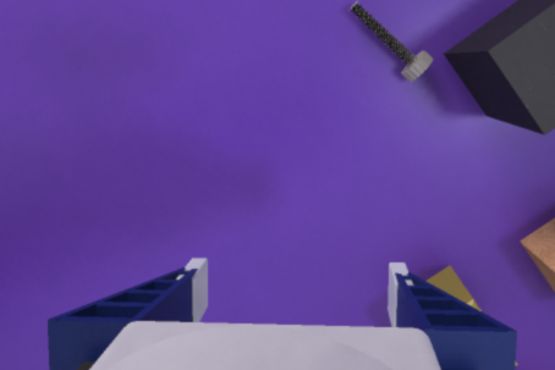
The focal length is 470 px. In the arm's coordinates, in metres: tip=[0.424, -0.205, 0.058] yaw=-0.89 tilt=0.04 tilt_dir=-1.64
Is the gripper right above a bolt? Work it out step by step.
Bolt: at (395, 45)
Spot straight below the gripper: (307, 180)
Error right in the picture ≈ 0.051 m
Error up in the picture ≈ 0.085 m
Picture right, in the arm's axes = (cos(yaw), sin(yaw)) = (cos(-0.89), sin(-0.89)) = (0.629, -0.777)
Picture up, in the arm's axes = (-sin(yaw), cos(yaw)) = (0.777, 0.629)
Move = error right × picture right + error up × picture up = 0.051 × (0.629, -0.777) + 0.085 × (0.777, 0.629) = (0.098, 0.014) m
Goal = tip + move = (0.424, -0.205) + (0.098, 0.014) = (0.522, -0.191) m
Length of the move = √(0.098² + 0.014²) = 0.099 m
Lined up (within 0.02 m)? 0.099 ≥ 0.02, so no
